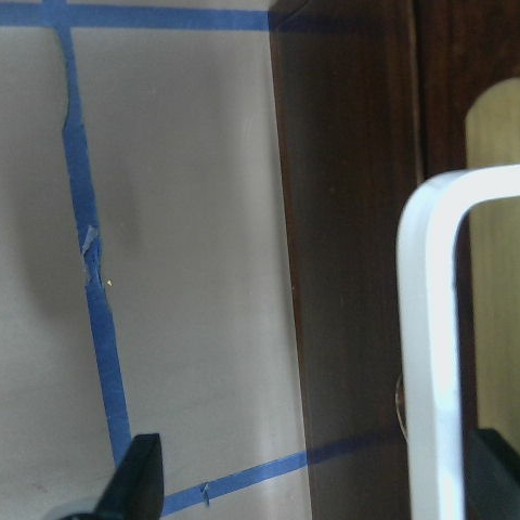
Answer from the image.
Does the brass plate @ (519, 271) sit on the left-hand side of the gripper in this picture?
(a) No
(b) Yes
(a)
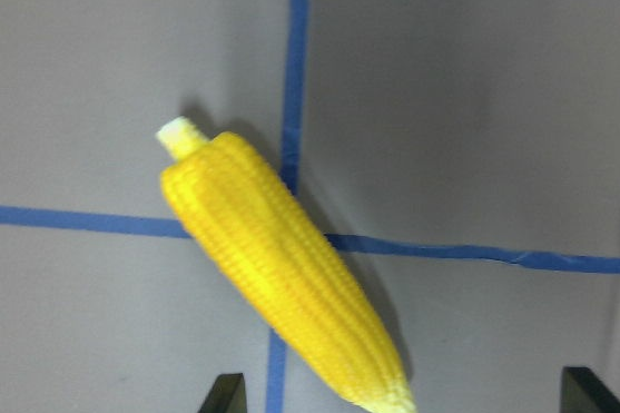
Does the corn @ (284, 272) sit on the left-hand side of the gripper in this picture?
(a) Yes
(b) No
(a)
